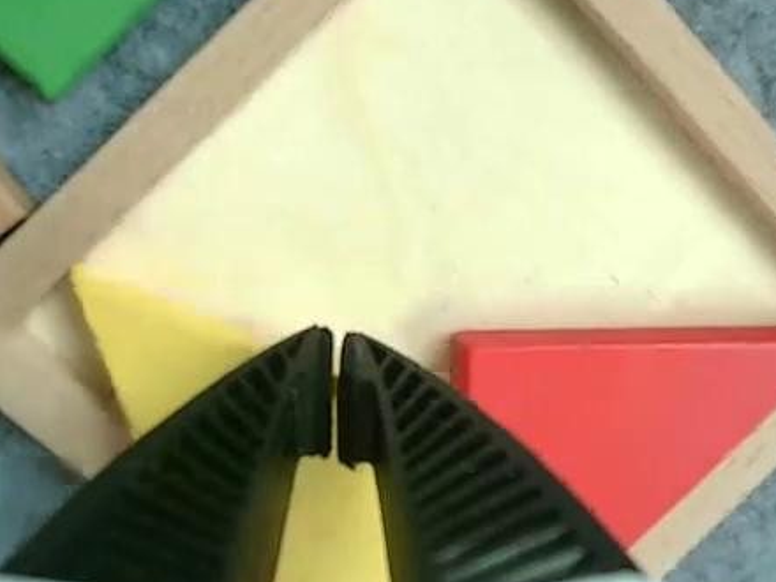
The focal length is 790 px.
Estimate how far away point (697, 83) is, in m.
0.13
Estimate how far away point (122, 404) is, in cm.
12.5
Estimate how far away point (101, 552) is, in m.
0.08
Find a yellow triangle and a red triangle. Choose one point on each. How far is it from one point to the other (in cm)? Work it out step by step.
Yellow triangle: at (163, 351), depth ~ 12.6 cm
Red triangle: at (630, 413), depth ~ 13.7 cm
Gap across the image ~ 7.8 cm
Depth gap = 13.7 - 12.6 = 1.1 cm
Total distance = sqrt(gap across the image**2 + depth gap**2) = sqrt(7.8**2 + 1.1**2) = 7.9 cm
